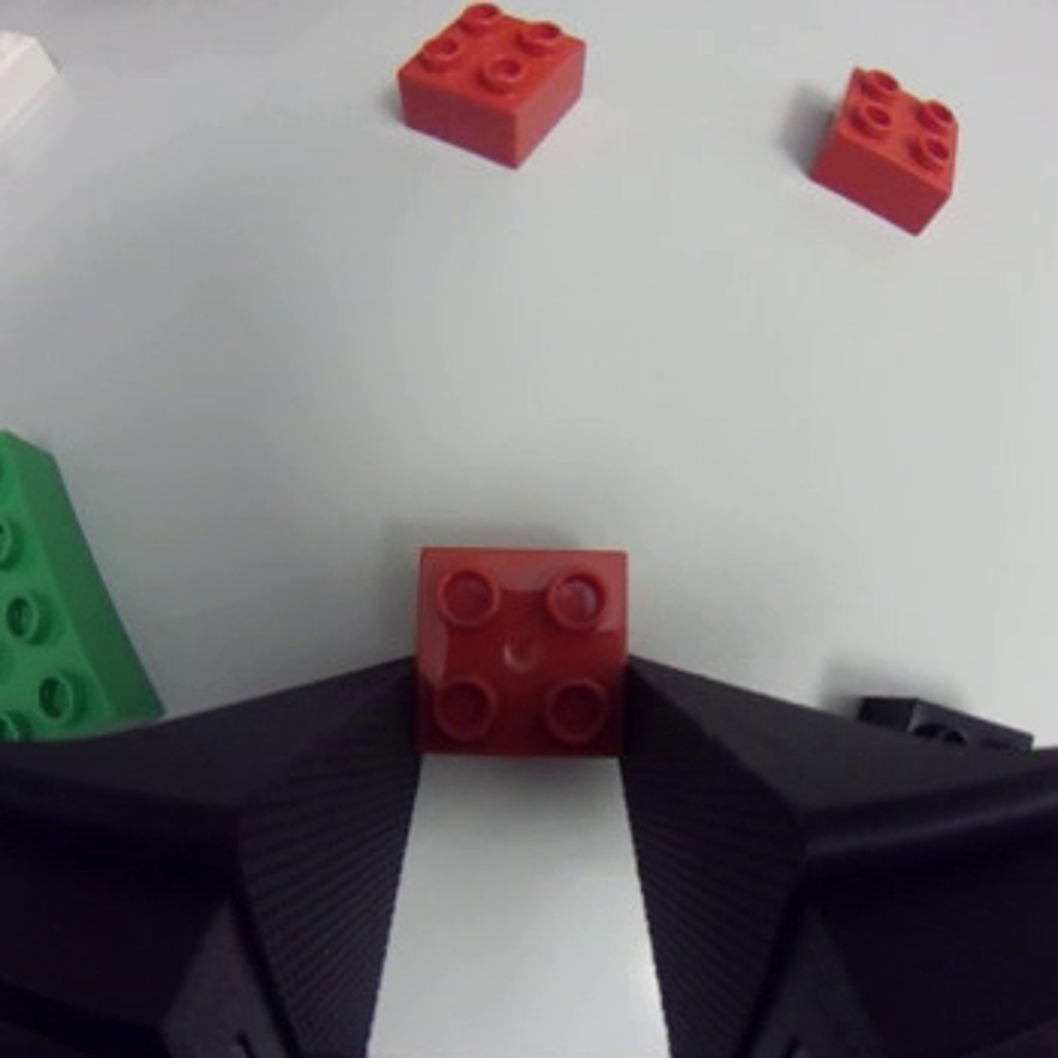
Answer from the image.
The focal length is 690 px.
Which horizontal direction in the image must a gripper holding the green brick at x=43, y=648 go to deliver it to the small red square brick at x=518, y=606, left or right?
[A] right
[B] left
A
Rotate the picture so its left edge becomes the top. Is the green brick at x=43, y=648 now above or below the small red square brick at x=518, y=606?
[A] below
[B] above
B
